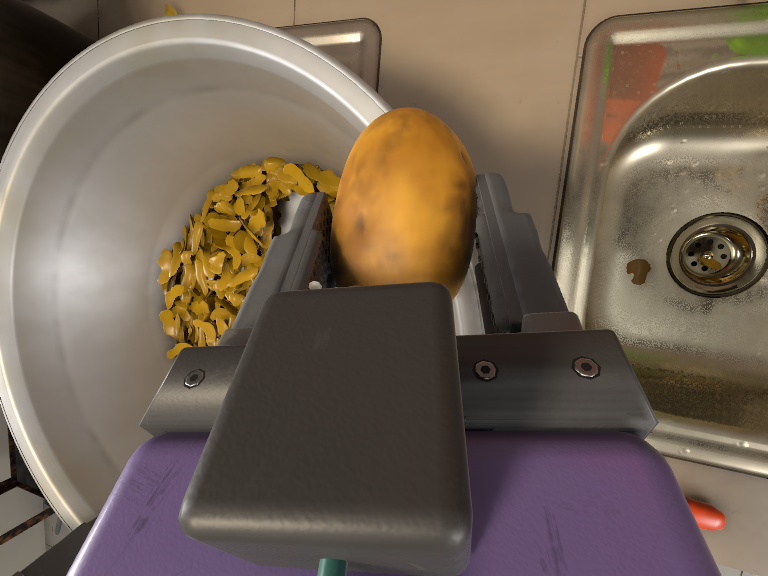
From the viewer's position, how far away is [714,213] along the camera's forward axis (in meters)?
0.408

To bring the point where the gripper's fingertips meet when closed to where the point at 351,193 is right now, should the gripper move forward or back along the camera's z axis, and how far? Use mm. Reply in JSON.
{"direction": "back", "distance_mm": 25}

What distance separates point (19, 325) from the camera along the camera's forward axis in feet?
1.124

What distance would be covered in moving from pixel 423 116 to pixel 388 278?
0.196 ft

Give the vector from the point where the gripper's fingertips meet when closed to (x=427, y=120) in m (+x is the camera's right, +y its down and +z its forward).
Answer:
(0.008, -0.027, -0.027)

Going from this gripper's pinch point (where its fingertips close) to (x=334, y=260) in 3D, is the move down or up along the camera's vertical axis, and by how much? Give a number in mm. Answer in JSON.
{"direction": "down", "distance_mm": 22}

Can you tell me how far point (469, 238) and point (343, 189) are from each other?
50 millimetres

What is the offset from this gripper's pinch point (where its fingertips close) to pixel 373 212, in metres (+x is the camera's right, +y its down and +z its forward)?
(-0.011, 0.007, -0.030)

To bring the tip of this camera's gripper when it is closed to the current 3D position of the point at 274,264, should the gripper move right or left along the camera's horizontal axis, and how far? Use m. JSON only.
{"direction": "left", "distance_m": 0.044}

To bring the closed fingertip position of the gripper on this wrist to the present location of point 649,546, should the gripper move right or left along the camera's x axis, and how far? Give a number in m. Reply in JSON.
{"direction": "right", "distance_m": 0.026}

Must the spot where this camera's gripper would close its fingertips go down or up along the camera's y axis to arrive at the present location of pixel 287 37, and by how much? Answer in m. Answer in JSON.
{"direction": "up", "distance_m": 0.114}

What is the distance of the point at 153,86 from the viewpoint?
280mm

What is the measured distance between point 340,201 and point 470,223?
4.9cm

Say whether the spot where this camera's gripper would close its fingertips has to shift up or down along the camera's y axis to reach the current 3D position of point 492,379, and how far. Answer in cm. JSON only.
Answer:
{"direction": "down", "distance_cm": 5.0}

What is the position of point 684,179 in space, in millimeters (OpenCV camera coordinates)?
(343, -124, 409)

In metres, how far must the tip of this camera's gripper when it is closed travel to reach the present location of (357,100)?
0.091

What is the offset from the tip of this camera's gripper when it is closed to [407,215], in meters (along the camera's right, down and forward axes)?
(0.000, 0.008, -0.033)

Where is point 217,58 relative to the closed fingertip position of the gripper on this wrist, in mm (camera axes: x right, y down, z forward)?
(-119, -120, 85)

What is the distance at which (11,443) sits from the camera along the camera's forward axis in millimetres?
1568

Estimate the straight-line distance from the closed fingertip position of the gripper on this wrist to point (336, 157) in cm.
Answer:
20.0
